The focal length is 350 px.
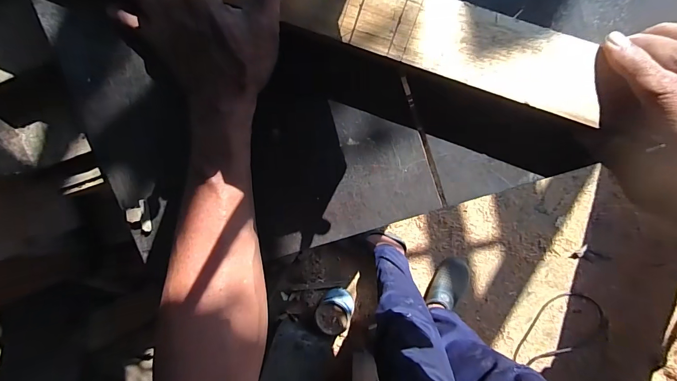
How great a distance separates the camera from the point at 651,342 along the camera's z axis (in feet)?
3.60

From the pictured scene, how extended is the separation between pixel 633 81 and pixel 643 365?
1344 mm

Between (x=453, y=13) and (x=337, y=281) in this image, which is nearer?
(x=453, y=13)

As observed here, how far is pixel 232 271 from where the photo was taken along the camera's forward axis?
0.852ft

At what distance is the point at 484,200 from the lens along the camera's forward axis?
1.12 m

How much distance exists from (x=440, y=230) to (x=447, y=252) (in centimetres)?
8.0

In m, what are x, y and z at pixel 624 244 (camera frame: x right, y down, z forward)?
(0.857, 0.161, 1.034)

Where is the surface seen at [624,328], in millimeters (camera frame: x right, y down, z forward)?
(906, 435, 1092)

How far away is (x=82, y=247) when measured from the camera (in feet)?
3.75

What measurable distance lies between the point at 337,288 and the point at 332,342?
7.75 inches

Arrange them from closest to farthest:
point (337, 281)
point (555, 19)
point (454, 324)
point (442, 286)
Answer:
1. point (555, 19)
2. point (454, 324)
3. point (442, 286)
4. point (337, 281)

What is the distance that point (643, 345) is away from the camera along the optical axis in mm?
1100

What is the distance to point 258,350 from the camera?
28.0 centimetres

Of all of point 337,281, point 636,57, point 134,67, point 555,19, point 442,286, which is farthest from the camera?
point 337,281

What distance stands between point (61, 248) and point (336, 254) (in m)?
0.88

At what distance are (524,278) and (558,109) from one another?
105.7cm

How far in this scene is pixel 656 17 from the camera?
0.25 metres

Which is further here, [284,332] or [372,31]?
[284,332]

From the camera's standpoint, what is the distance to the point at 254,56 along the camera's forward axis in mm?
250

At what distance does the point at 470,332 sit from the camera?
3.270 ft

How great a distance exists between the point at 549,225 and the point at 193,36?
1.18 meters

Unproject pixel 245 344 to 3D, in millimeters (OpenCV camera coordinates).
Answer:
(-71, 118, 264)

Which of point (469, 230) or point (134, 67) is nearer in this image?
point (134, 67)
